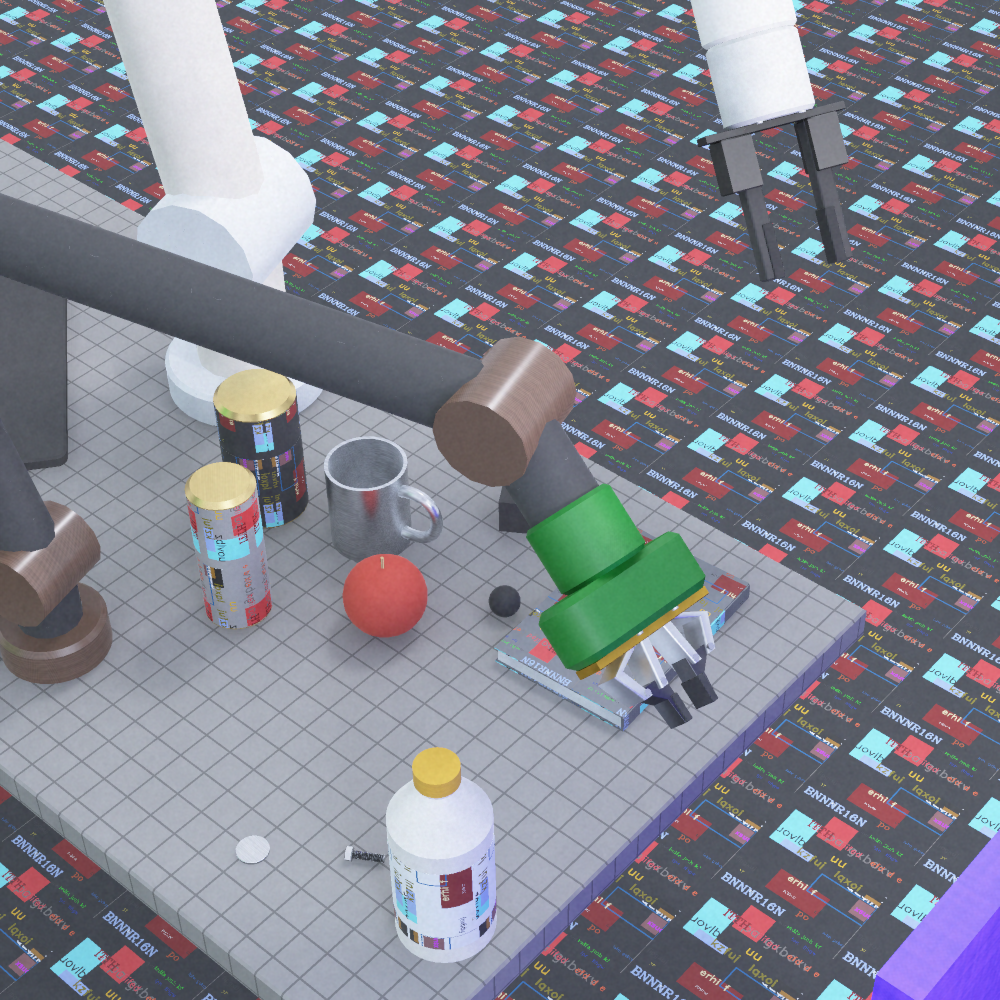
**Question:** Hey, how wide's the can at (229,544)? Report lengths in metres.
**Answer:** I'd estimate 0.05 m.

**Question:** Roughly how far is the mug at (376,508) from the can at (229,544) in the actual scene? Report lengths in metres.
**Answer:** Somewhere around 0.13 m.

